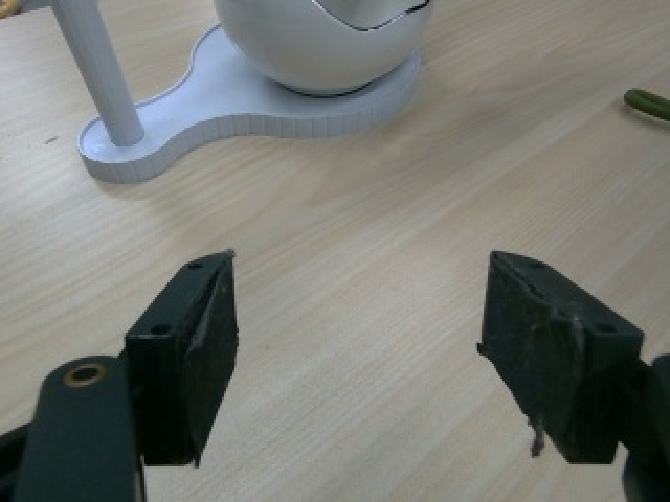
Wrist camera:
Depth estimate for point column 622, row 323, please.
2.9 inches
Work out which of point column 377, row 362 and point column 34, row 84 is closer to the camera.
point column 377, row 362
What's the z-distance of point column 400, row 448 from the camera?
6.8 inches
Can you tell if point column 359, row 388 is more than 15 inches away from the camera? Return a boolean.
false
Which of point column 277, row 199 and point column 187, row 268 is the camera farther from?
point column 277, row 199
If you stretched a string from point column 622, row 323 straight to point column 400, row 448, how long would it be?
4.7 inches
